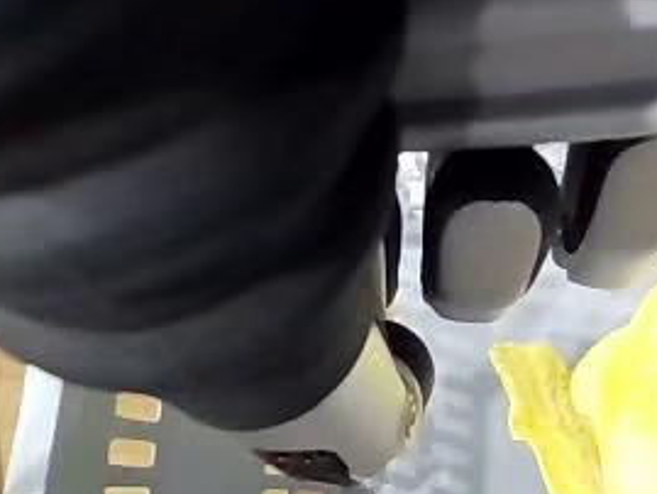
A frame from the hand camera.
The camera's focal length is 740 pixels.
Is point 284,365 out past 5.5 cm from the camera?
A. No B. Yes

B

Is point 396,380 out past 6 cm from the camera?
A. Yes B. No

A

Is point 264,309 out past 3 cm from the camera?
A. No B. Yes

B

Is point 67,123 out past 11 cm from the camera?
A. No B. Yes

A

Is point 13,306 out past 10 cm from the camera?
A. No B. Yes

A

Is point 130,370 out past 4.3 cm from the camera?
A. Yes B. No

A

